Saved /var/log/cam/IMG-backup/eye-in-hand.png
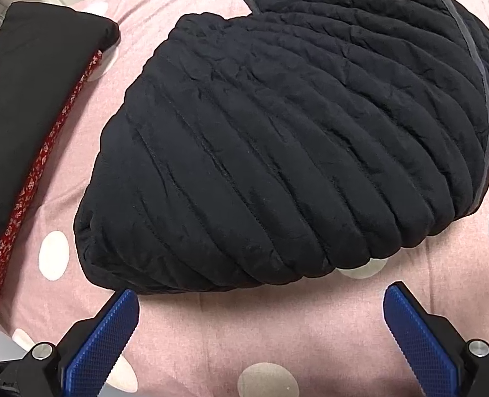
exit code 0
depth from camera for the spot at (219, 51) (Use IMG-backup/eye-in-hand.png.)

around 23 centimetres

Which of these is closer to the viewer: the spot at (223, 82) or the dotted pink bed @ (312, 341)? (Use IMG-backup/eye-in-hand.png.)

the spot at (223, 82)

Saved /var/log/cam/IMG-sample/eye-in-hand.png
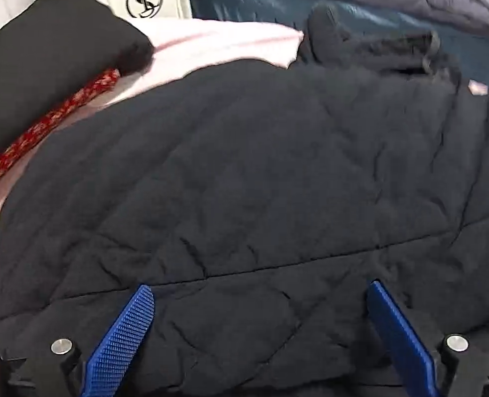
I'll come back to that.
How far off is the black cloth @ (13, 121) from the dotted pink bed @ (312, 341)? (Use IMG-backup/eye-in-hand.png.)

around 50 centimetres

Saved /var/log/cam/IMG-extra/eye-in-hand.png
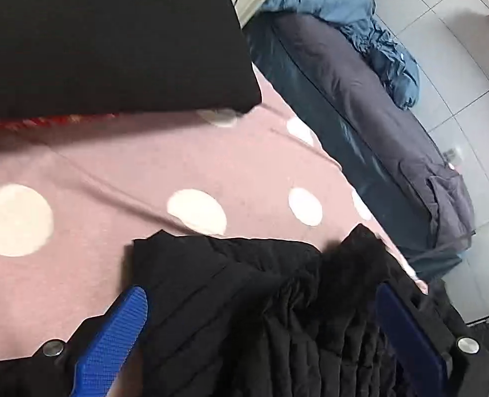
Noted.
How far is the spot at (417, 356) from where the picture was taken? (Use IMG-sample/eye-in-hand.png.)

around 6 centimetres

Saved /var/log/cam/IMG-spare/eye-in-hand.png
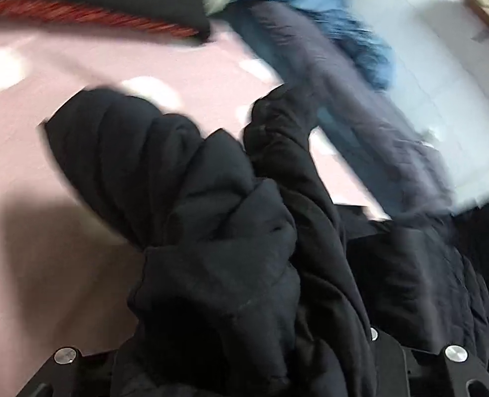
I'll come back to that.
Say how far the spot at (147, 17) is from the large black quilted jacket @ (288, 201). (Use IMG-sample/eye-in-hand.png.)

around 105 centimetres

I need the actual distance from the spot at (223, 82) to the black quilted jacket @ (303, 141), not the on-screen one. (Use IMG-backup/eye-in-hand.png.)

around 7 centimetres

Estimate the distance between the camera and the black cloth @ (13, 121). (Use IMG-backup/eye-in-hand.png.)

around 35 centimetres

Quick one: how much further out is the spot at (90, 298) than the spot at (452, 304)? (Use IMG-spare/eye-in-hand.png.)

around 3 centimetres

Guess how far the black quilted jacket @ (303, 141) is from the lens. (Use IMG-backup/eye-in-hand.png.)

around 18 centimetres

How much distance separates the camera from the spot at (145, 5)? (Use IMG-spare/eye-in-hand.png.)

around 36 centimetres

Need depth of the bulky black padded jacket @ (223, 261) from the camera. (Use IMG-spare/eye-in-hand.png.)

around 7 centimetres

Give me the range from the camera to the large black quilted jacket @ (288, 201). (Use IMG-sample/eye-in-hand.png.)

around 14 centimetres

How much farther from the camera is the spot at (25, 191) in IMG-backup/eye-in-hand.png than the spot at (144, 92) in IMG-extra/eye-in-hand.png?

7 centimetres

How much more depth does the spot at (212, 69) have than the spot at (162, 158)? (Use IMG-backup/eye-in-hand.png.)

around 4 centimetres

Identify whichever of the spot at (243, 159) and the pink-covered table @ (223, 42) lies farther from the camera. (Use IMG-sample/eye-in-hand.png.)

the pink-covered table @ (223, 42)

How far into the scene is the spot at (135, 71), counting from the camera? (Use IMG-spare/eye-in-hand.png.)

around 38 centimetres

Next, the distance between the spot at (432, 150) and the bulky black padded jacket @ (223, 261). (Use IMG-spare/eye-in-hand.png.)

around 151 centimetres

